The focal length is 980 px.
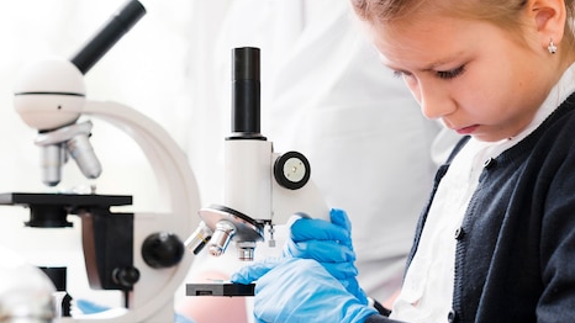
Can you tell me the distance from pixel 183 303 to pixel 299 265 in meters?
0.91

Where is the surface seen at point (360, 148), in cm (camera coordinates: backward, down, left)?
(-192, -3, -14)

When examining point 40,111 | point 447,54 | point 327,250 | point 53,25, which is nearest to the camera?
point 447,54

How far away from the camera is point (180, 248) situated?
162 centimetres

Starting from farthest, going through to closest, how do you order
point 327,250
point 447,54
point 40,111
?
1. point 40,111
2. point 327,250
3. point 447,54

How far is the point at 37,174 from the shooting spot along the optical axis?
307cm

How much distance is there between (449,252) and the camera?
1.20m

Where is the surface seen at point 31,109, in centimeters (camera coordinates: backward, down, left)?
(-152, -8, 40)

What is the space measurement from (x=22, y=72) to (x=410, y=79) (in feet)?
2.37

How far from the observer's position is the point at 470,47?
3.44 feet

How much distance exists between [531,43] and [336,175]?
890 mm

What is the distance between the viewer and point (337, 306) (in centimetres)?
108

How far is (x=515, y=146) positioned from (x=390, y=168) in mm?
778

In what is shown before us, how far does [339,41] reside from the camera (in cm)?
203

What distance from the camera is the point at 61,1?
313 cm

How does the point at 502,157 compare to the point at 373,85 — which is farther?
the point at 373,85

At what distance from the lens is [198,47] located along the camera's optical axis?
3272mm

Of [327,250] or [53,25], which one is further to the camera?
[53,25]

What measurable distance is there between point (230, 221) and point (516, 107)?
35 centimetres

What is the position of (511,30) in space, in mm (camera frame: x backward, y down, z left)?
(-1058, -141, -241)

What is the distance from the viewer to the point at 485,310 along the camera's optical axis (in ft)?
3.45

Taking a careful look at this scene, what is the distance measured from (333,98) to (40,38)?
1455mm

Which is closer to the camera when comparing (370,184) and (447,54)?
(447,54)
